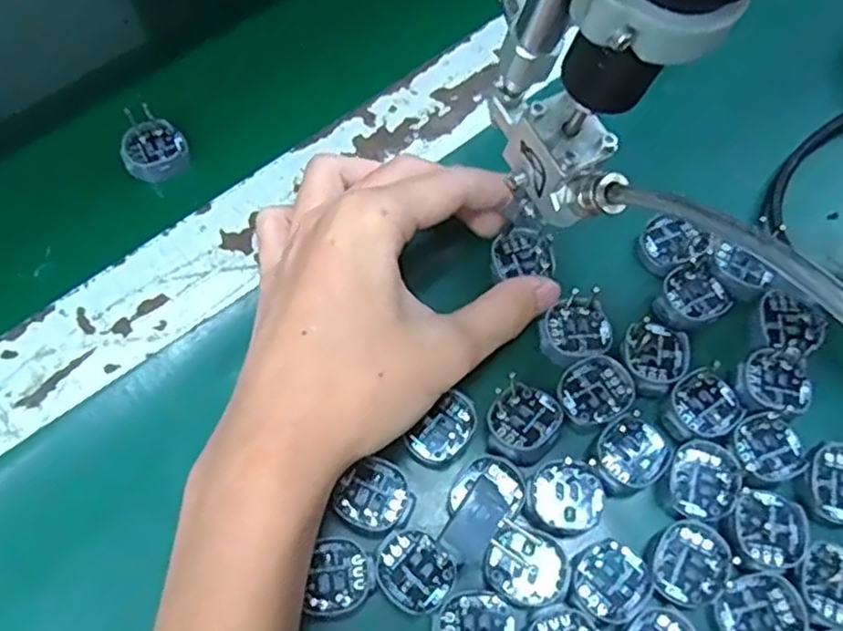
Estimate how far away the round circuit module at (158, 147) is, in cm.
32.8
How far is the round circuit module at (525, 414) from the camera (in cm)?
26.2
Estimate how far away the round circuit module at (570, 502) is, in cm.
25.3
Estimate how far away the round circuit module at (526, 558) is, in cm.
24.2
